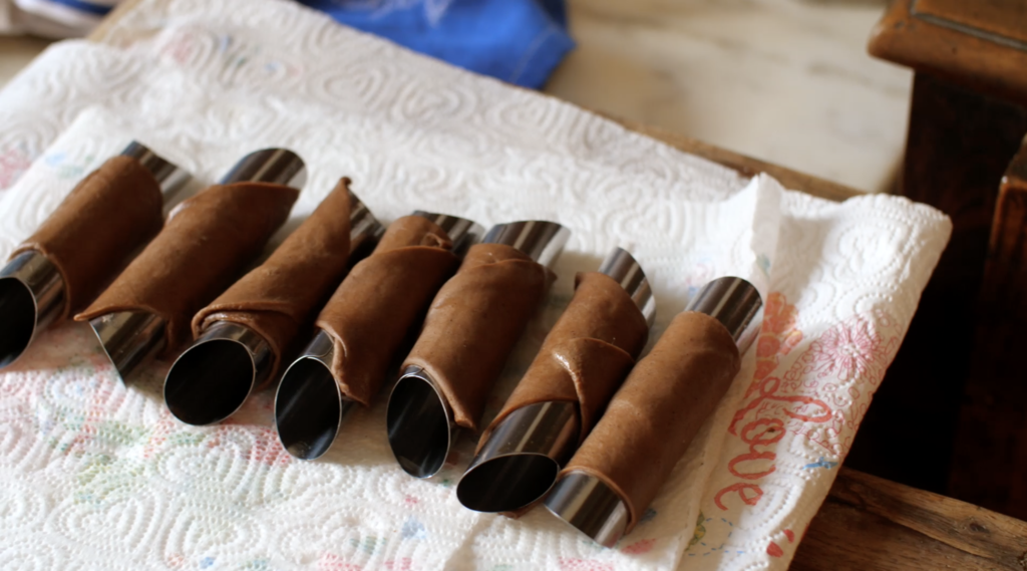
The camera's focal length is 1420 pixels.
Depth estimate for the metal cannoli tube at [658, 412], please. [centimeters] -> 55.7 cm
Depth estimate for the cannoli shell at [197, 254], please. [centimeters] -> 63.0 cm
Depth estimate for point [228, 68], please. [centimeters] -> 81.8 cm
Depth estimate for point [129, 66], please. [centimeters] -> 79.4 cm
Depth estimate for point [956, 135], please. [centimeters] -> 76.2 cm
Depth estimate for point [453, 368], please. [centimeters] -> 57.3 cm
